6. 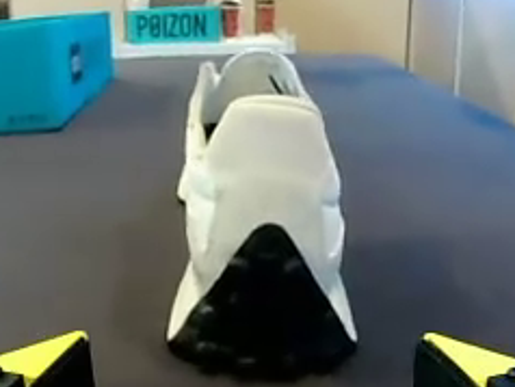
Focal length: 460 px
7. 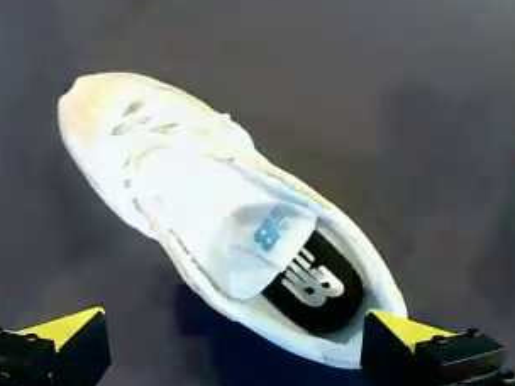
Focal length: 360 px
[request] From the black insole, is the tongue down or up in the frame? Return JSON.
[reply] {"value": "up"}
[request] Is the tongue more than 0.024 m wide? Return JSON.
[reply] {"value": true}
